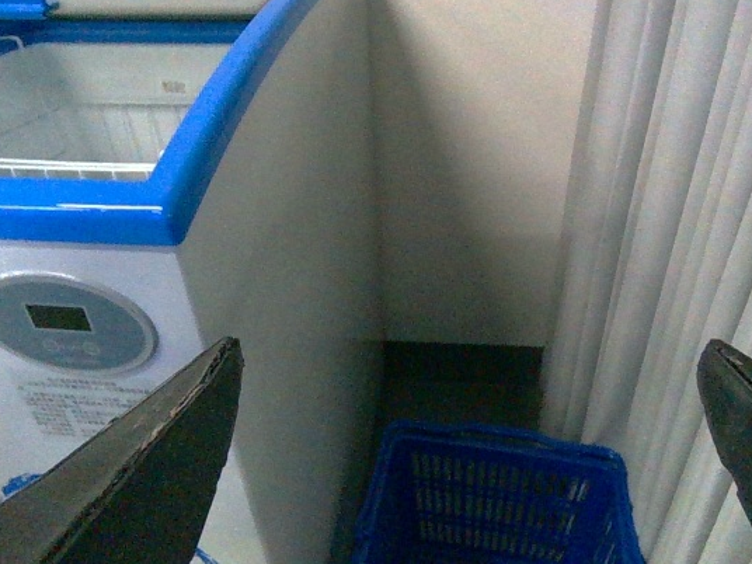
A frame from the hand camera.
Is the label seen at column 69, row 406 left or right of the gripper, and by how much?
9.7 in to the left, roughly.
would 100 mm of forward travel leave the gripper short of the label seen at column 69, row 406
Yes.
